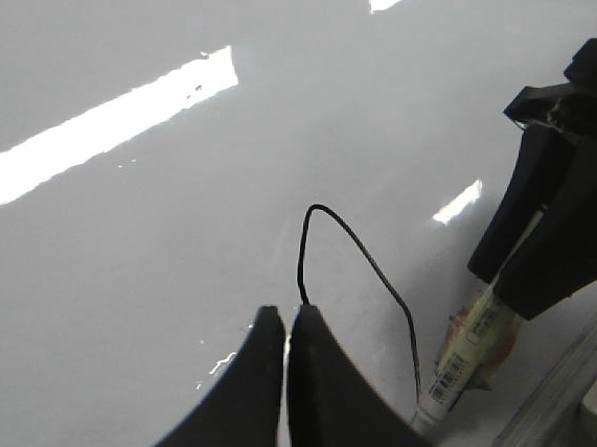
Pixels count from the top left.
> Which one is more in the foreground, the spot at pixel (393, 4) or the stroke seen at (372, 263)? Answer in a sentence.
For the spot at pixel (393, 4) versus the stroke seen at (372, 263), closer to the camera is the stroke seen at (372, 263).
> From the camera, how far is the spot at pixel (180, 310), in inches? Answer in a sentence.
In this image, the depth of the spot at pixel (180, 310) is roughly 9.3 inches.
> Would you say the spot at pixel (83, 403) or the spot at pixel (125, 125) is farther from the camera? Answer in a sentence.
Seen from the camera, of the spot at pixel (83, 403) and the spot at pixel (125, 125) the further one is the spot at pixel (125, 125).
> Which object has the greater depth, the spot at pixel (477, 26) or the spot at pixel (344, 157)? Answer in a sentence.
When the spot at pixel (477, 26) and the spot at pixel (344, 157) are compared by camera distance, the farther is the spot at pixel (477, 26).
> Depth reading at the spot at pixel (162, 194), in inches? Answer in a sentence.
The spot at pixel (162, 194) has a depth from the camera of 9.9 inches.
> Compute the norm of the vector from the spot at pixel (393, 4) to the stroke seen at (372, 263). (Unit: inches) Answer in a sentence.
As the crow flies, the spot at pixel (393, 4) to the stroke seen at (372, 263) is 7.9 inches.
